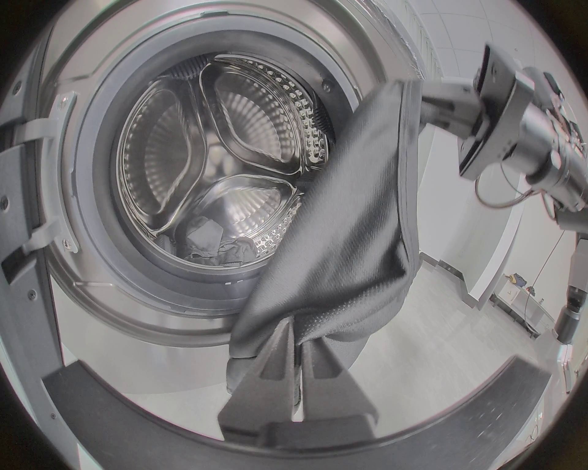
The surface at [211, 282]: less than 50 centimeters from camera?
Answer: yes
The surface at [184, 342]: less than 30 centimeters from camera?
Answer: yes
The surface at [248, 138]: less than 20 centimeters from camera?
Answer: no
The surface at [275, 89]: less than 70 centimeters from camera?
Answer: yes
